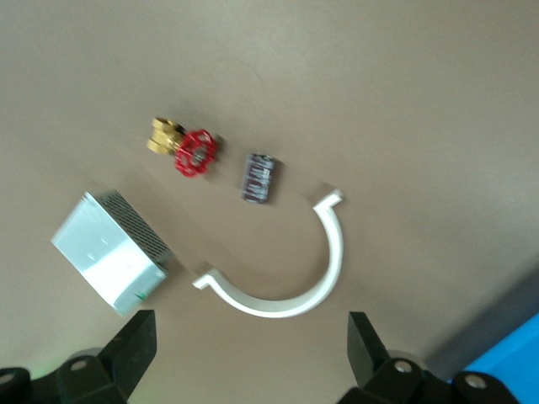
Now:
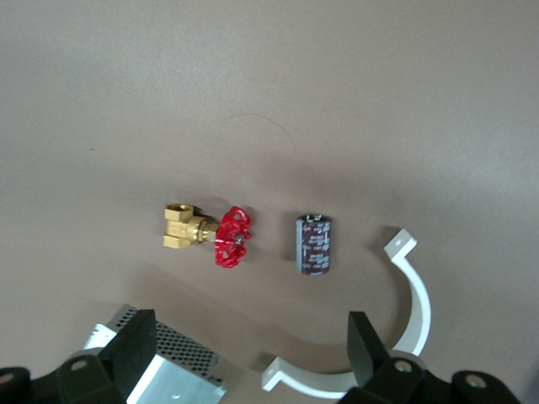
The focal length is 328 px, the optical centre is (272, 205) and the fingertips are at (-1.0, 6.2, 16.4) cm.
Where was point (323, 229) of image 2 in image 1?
[264, 165]
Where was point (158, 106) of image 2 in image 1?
[170, 37]
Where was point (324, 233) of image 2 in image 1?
[264, 169]
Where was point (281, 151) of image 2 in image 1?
[254, 96]
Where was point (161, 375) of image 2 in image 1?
[122, 246]
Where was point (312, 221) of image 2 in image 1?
[259, 158]
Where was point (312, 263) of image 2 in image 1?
[249, 191]
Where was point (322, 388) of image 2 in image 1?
[240, 302]
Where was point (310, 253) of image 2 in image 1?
[250, 182]
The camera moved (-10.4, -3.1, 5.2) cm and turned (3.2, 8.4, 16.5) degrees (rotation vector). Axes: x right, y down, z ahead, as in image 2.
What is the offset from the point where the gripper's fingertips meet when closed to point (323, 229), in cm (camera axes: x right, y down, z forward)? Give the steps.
In image 1: (264, 165)
Lens distortion: small
Corrected for the turn = (264, 165) rotated by (-3.2, -8.4, -16.5) degrees = (208, 194)
Disparity in x = 208 − 323 = -115 px
Pixels from centre = 208 − 272 = -64 px
Depth = (focal length × move right − pixels from centre × move ahead) / disparity = (328 × (-10.4) − (-64) × 5.2) / (-115) = (-3411.2 − (-332.8)) / (-115) = -3078.4 / (-115) = 26.8 cm
Right of the camera = (x − centre x) × depth / focal length = (323 − 272) × 26.8 / 328 = 4.2 cm
Down from the camera = (y − centre y) × depth / focal length = (229 − 205) × 26.8 / 328 = 2.0 cm
Offset = (right, down, depth) − fingertips = (4.2, 2.0, 26.8) − (-1.0, 6.2, 16.4) = (5.2, -4.2, 10.4) cm
Between the fingers? no
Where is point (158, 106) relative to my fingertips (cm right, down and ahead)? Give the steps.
In image 1: (170, 37)
Lens distortion: small
Corrected for the turn = (170, 37) rotated by (-3.2, -8.4, -16.5) degrees = (74, 93)
Disparity in x = 74 − 158 = -84 px
Pixels from centre = 74 − 272 = -198 px
Depth = (focal length × move right − pixels from centre × move ahead) / disparity = (328 × (-10.4) − (-198) × 5.2) / (-84) = (-3411.2 − (-1029.6)) / (-84) = -2381.6 / (-84) = 28.4 cm
Right of the camera = (x − centre x) × depth / focal length = (158 − 272) × 28.4 / 328 = -9.9 cm
Down from the camera = (y − centre y) × depth / focal length = (106 − 205) × 28.4 / 328 = -8.6 cm
Offset = (right, down, depth) − fingertips = (-9.9, -8.6, 28.4) − (-1.0, 6.2, 16.4) = (-8.9, -14.8, 12.0) cm
Between the fingers? no
